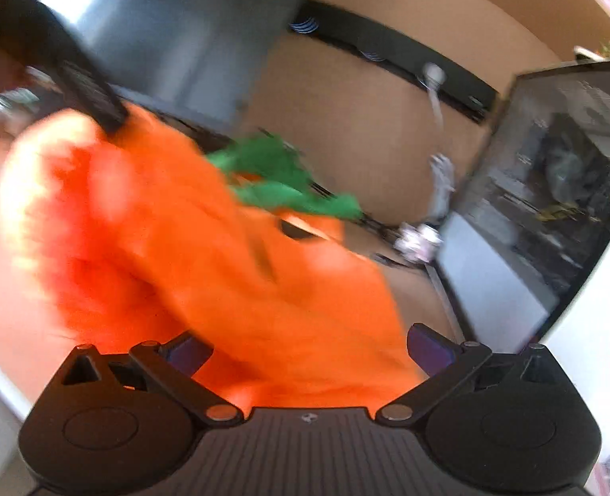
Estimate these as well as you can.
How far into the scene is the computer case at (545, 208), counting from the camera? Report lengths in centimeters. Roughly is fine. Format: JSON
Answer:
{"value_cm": 24}
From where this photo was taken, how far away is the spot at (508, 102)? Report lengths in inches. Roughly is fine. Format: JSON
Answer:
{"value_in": 14}
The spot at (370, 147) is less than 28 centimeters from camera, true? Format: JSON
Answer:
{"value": false}
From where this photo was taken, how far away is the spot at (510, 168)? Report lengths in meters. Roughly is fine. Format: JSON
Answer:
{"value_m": 0.32}
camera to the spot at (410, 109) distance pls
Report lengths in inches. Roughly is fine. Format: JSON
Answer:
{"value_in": 19}
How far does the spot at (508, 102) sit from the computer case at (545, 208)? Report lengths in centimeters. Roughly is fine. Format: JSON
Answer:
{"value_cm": 23}
